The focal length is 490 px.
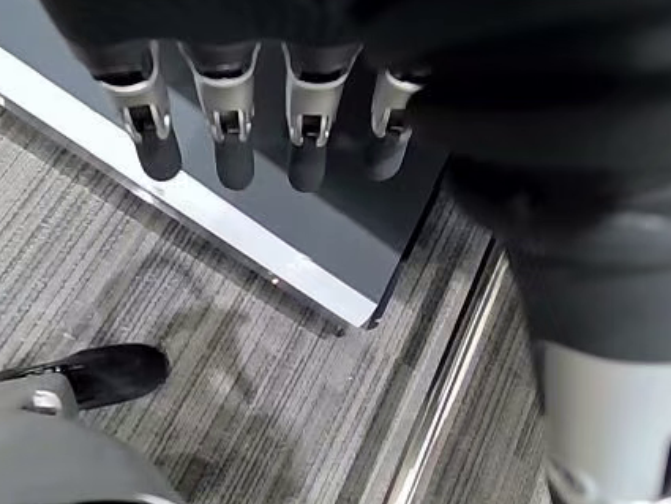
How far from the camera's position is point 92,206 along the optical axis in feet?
1.904

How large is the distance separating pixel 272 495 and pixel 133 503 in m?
0.549

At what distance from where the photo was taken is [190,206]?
48.1 cm

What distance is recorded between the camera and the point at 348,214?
54.9cm

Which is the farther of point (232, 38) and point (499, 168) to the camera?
point (232, 38)

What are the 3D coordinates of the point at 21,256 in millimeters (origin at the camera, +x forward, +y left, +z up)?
(541, 356, -5)

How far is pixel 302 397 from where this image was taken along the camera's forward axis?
65.8 cm

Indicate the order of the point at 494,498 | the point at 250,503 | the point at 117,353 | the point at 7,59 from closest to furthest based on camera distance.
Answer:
1. the point at 7,59
2. the point at 117,353
3. the point at 250,503
4. the point at 494,498

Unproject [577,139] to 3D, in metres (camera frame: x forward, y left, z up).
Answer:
(0.048, -0.022, 0.010)

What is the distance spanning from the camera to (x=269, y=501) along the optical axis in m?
0.616

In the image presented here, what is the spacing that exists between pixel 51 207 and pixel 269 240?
26.9cm

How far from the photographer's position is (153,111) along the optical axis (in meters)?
0.144

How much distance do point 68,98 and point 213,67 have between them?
1.330ft

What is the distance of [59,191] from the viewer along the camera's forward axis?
568mm

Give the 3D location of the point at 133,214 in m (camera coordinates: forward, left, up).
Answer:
(0.599, 0.249, 0.046)

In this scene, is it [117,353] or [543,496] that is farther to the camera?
[543,496]

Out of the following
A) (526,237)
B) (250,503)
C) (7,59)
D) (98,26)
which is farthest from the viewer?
(250,503)

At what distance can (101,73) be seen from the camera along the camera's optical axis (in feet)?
0.391

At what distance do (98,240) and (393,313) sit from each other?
0.417 m

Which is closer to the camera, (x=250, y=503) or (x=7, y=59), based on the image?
(x=7, y=59)

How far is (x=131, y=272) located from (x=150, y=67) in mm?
510

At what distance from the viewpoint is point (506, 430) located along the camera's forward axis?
0.791 metres

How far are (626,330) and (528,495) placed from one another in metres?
0.869
